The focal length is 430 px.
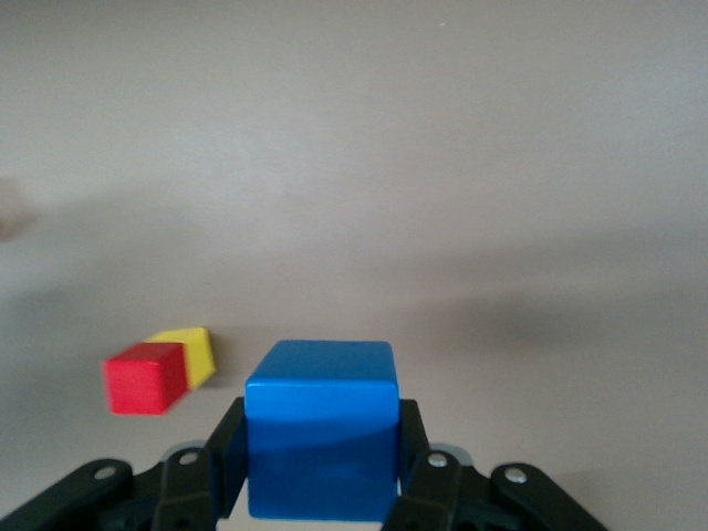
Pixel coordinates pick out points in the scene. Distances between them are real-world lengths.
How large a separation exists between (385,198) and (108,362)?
0.911 ft

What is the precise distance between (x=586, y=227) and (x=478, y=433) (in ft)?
0.755

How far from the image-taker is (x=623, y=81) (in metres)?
0.375

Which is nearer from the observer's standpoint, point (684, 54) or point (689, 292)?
point (684, 54)

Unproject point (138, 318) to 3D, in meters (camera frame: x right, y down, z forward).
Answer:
(-0.233, 0.054, 0.455)

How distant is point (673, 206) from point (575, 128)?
0.114 m

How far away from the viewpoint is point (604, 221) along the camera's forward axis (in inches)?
15.54

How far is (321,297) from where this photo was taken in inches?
17.02

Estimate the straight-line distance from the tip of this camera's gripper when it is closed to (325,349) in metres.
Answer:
0.028

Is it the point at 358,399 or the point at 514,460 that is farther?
the point at 514,460

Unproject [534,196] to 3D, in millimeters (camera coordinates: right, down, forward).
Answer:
(166, -66, 397)

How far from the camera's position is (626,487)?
432 millimetres

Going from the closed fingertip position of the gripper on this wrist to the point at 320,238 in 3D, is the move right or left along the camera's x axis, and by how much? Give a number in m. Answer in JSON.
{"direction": "left", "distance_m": 0.025}

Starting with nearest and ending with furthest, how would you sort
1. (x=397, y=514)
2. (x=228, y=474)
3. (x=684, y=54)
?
(x=397, y=514) → (x=228, y=474) → (x=684, y=54)

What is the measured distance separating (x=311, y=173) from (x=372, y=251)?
0.315ft

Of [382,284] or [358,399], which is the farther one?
[382,284]

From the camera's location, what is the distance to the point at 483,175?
39.9cm

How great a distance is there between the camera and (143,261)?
1.460 ft

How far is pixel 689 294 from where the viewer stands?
1.304 feet

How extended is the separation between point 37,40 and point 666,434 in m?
0.734

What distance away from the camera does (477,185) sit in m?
0.401

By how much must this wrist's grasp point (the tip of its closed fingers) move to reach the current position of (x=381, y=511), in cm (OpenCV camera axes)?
(1.9, 1.9, -2.7)

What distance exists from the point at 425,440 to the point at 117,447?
0.486m

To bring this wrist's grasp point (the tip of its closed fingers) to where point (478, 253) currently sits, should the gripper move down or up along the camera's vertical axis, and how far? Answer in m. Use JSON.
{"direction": "up", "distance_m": 0.073}

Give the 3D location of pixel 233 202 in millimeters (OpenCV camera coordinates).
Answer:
(-122, -64, 426)

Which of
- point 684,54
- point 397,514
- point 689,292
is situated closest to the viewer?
point 397,514

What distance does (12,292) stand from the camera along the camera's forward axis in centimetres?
46.6
